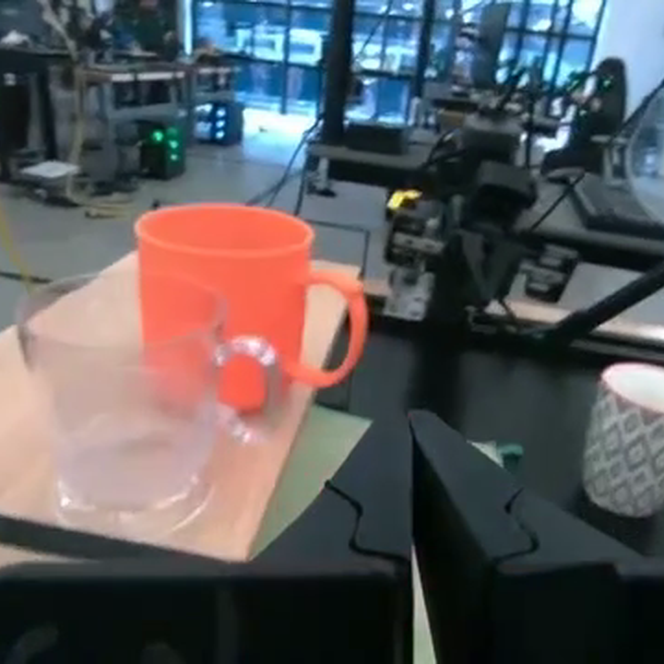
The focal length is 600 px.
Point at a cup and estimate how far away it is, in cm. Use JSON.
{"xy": [653, 404], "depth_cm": 44.8}
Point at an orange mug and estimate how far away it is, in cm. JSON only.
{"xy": [260, 266], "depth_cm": 27.4}
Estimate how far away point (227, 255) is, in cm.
26.6
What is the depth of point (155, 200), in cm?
415.8
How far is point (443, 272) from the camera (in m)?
0.588
